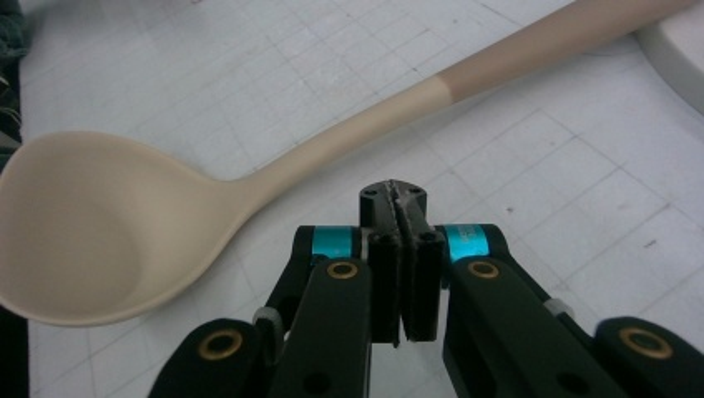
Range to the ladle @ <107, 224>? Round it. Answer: 15 cm
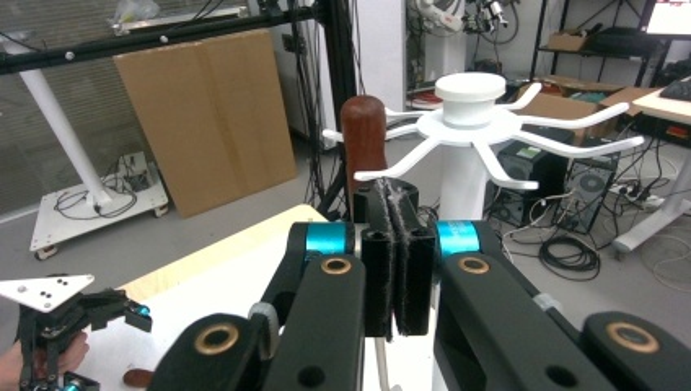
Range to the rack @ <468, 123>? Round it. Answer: 13 cm
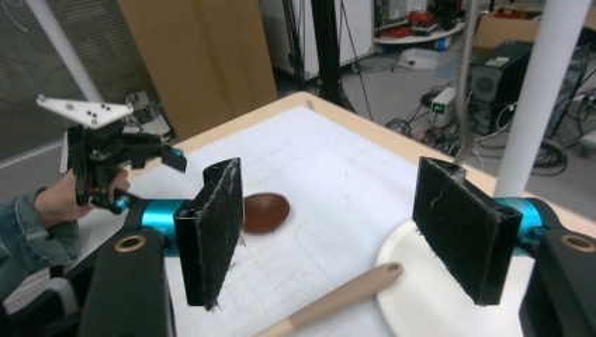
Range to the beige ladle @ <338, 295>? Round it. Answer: 31 cm
